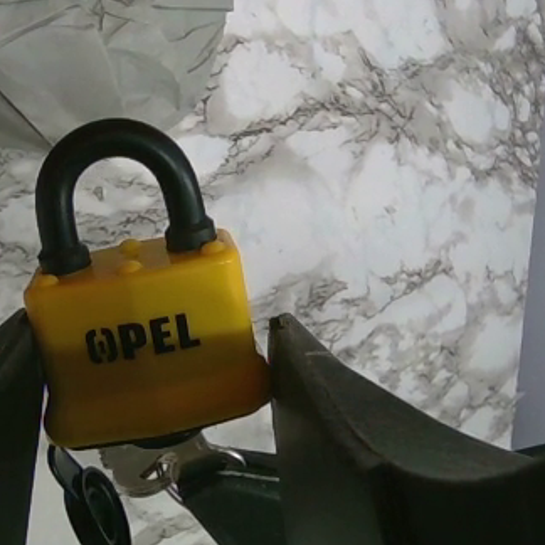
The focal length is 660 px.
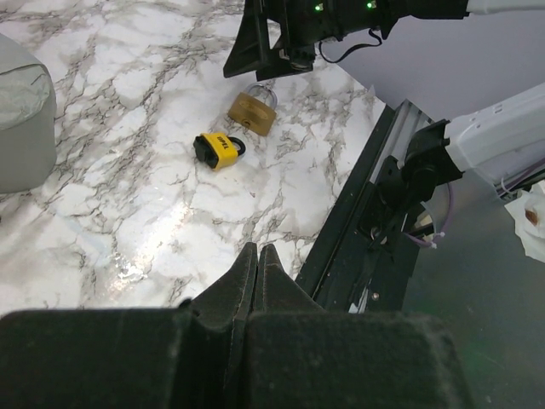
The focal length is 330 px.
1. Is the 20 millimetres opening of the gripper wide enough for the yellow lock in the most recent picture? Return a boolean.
False
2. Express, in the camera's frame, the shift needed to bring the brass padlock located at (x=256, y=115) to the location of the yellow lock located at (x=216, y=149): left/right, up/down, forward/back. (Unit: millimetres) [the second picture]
47 millimetres left, 66 millimetres down, 78 millimetres back.
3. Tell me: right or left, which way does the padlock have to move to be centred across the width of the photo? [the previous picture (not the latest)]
Right.
